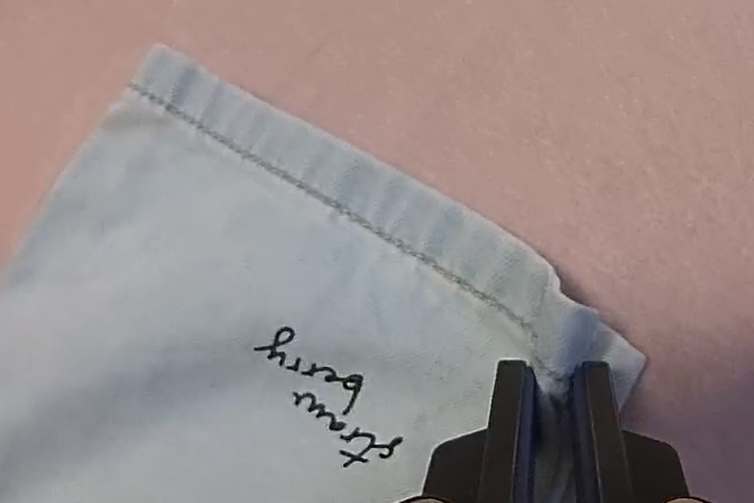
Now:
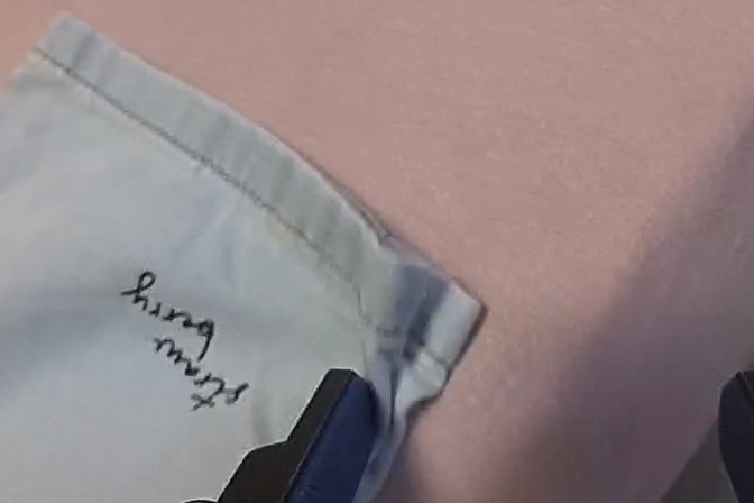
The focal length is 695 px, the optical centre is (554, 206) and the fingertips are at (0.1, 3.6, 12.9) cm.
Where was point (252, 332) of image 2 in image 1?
[407, 385]
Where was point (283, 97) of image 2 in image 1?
[412, 134]
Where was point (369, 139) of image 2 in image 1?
[509, 177]
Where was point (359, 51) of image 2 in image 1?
[489, 83]
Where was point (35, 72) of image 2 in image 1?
[133, 109]
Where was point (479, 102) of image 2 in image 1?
[624, 137]
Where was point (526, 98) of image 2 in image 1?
[671, 130]
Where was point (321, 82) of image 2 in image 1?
[451, 117]
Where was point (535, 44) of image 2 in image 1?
[674, 73]
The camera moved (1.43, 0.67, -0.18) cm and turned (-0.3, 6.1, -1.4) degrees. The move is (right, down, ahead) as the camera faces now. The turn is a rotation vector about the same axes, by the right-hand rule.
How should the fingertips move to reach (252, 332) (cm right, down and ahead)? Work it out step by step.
Match in image 1: (407, 385)
Lens distortion: too large to triangulate
Depth by eye: about 11.9 cm
Right of the camera: about -5.6 cm
Down from the camera: about 2.3 cm
Offset = (right, down, depth) - fingertips = (-5.6, 2.3, 11.9) - (0.1, 3.6, 12.9) = (-5.7, -1.3, -1.0) cm
Between the fingers? no
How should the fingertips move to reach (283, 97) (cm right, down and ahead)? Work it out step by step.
Match in image 1: (412, 134)
Lens distortion: too large to triangulate
Depth by eye: about 14.8 cm
Right of the camera: about -6.2 cm
Down from the camera: about -2.5 cm
Offset = (right, down, depth) - fingertips = (-6.2, -2.5, 14.8) - (0.1, 3.6, 12.9) = (-6.3, -6.1, 1.9) cm
Between the fingers? no
